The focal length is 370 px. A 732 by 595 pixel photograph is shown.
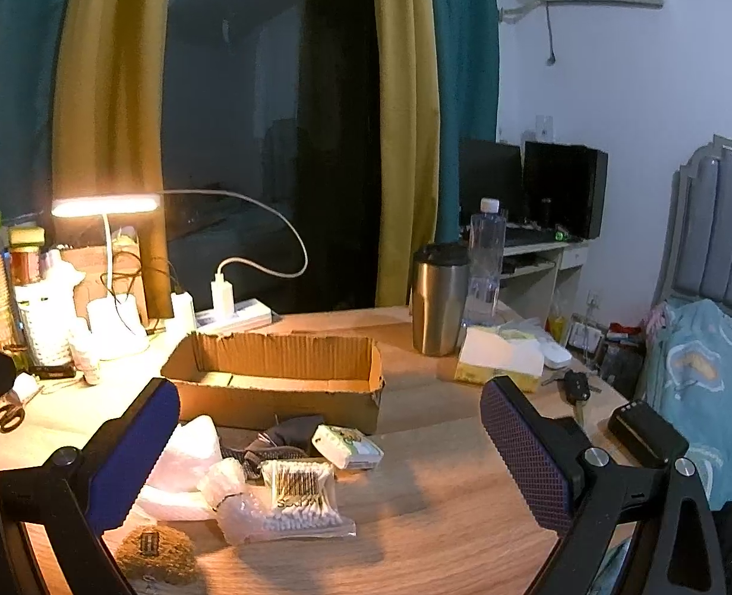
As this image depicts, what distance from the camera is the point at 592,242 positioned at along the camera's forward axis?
1.761 meters

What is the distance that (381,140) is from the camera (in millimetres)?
1032

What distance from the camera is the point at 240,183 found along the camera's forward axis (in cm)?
101.8

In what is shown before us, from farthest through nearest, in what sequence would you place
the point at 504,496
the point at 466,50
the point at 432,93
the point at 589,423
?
the point at 466,50 → the point at 432,93 → the point at 589,423 → the point at 504,496

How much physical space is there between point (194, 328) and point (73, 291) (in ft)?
0.800

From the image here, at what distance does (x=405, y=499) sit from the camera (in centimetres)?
31.7

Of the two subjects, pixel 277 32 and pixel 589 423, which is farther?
pixel 277 32

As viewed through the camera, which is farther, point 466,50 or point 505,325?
point 466,50

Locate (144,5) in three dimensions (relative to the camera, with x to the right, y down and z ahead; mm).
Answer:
(-407, -552, 430)

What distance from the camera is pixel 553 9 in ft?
4.772

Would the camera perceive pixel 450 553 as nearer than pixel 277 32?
Yes

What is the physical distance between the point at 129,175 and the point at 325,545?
2.392 ft

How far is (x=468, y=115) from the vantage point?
1.458 metres

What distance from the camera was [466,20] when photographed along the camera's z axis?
4.175 ft

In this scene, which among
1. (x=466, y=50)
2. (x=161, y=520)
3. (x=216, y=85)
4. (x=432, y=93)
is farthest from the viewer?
(x=466, y=50)

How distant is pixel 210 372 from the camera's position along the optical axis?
48.9 cm

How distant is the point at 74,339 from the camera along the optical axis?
1.374 feet

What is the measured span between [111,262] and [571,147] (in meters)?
1.879

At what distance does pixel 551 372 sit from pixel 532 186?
1.512 metres

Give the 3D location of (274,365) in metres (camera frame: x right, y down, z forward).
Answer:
(-0.126, 0.095, 0.492)

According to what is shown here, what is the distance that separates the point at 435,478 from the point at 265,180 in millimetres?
982

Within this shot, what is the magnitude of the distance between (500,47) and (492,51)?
1.786ft

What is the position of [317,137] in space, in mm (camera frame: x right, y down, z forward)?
(-152, -522, 1112)
